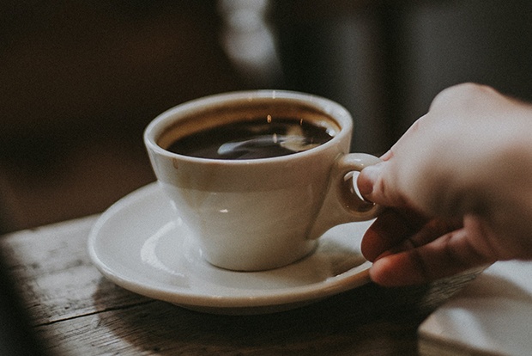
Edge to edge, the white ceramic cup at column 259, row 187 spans 84 millimetres.
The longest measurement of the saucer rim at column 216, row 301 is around 120 millimetres.
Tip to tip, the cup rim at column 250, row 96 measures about 106 millimetres.
